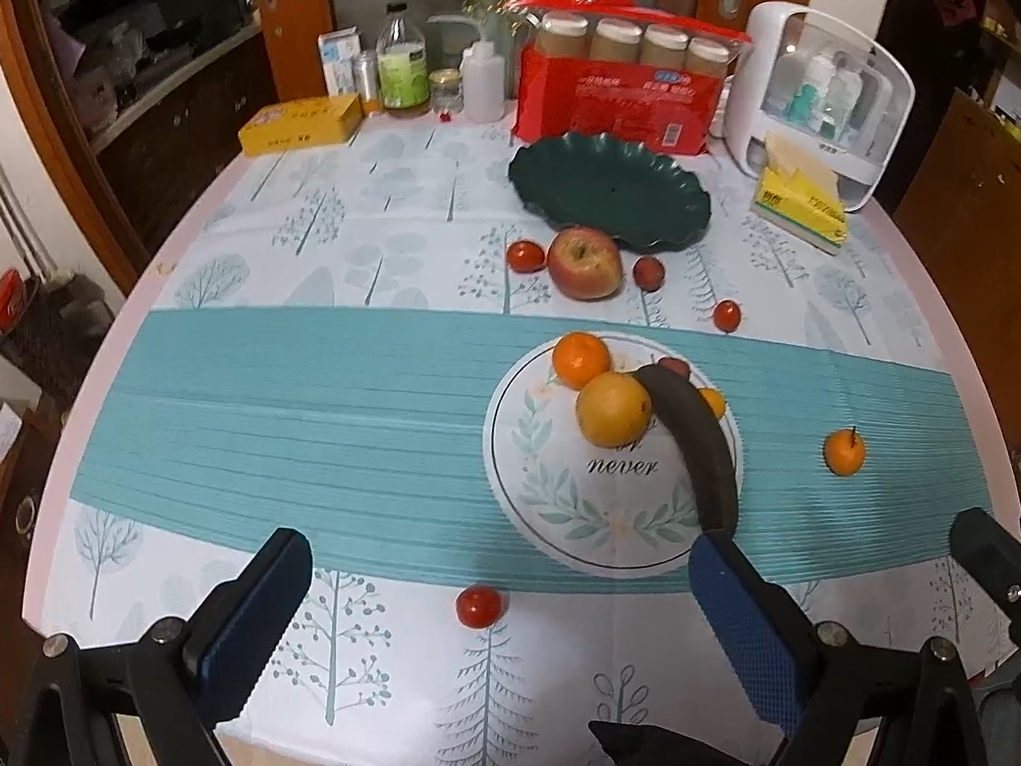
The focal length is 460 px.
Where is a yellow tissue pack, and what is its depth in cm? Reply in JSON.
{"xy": [800, 197], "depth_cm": 45.4}
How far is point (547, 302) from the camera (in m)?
0.412
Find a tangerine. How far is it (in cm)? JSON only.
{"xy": [580, 360], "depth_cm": 33.7}
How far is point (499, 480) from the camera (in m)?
0.324
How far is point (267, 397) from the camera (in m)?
0.356
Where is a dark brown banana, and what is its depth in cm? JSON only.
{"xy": [696, 443], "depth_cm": 29.5}
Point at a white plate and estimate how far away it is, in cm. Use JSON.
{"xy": [617, 526], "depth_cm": 30.6}
